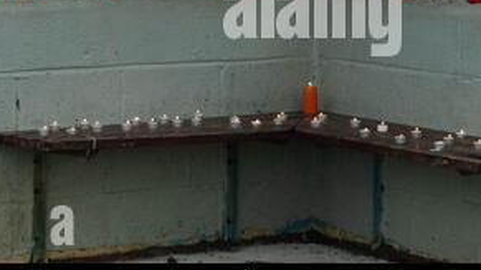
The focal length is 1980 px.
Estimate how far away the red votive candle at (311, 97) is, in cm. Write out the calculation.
Opposite edges: (309, 82), (310, 116)
Real size: about 16.7 cm
Size in pixels = sqrt((310 - 309)^2 + (116 - 82)^2) = 34 px
Distance from the camera = focal length * real size / size in pixels = 1980 * 16.7 / 34 = 972.5 cm
